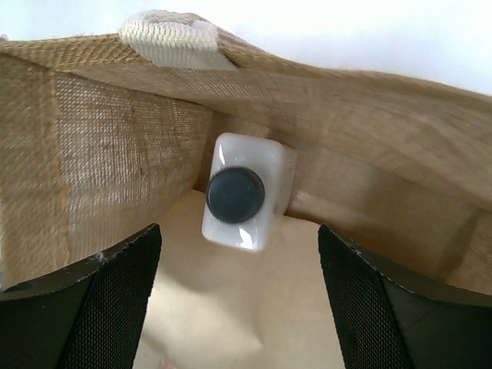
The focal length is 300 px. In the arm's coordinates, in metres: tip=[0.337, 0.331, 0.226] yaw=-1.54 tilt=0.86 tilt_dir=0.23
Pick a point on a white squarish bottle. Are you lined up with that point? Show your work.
White squarish bottle: at (239, 193)
Spot straight below the gripper: (253, 217)
Gap right in the image ≈ -0.009 m
Gap up in the image ≈ 0.014 m
Image right, in the arm's axes = (cos(yaw), sin(yaw)) = (cos(-1.54), sin(-1.54)) = (0.031, -1.000)
Image up, in the arm's axes = (-sin(yaw), cos(yaw)) = (1.000, 0.031)
Move = gap right × image right + gap up × image up = -0.009 × (0.031, -1.000) + 0.014 × (1.000, 0.031) = (0.014, 0.009) m
New position = tip + move = (0.337, 0.331) + (0.014, 0.009) = (0.351, 0.340) m
Length of the move = √(0.014² + 0.009²) = 0.017 m
Lined up (within 0.02 m)? 0.017 < 0.02, so yes
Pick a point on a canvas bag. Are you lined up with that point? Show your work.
Canvas bag: at (116, 147)
Spot straight below the gripper: (253, 217)
Gap right in the image ≈ -0.085 m
Gap up in the image ≈ 0.043 m
Image right, in the arm's axes = (cos(yaw), sin(yaw)) = (cos(-1.54), sin(-1.54)) = (0.031, -1.000)
Image up, in the arm's axes = (-sin(yaw), cos(yaw)) = (1.000, 0.031)
Move = gap right × image right + gap up × image up = -0.085 × (0.031, -1.000) + 0.043 × (1.000, 0.031) = (0.040, 0.086) m
New position = tip + move = (0.337, 0.331) + (0.040, 0.086) = (0.377, 0.417) m
Length of the move = √(0.040² + 0.086²) = 0.095 m
Lined up (within 0.02 m)? 0.095 ≥ 0.02, so no
